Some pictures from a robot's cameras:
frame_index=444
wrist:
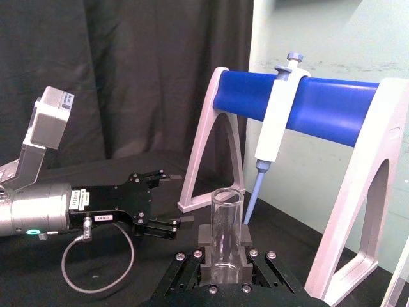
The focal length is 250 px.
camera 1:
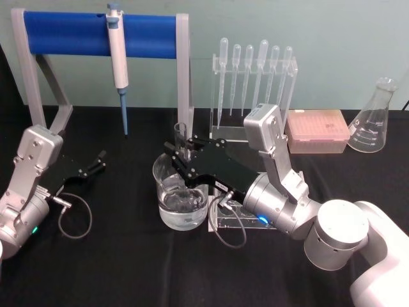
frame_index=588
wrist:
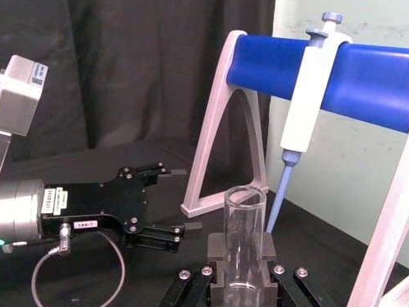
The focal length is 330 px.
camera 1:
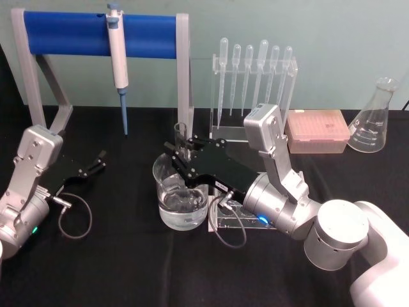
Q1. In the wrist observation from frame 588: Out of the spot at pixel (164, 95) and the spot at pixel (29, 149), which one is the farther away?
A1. the spot at pixel (164, 95)

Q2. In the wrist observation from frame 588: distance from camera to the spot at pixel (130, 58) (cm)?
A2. Depth: 72.3 centimeters.

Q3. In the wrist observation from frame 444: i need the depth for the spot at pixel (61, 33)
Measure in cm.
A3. Roughly 57.5 centimeters from the viewpoint.

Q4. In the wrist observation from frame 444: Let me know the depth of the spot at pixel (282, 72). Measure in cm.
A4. The depth is 30.6 centimeters.

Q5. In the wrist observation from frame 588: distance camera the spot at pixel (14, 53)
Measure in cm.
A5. The spot at pixel (14, 53) sits about 60.1 centimeters away.

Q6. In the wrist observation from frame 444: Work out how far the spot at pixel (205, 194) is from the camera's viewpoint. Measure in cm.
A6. Maybe 59.7 centimeters.

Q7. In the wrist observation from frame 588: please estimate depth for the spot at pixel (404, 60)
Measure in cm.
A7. 26.2 centimeters from the camera.

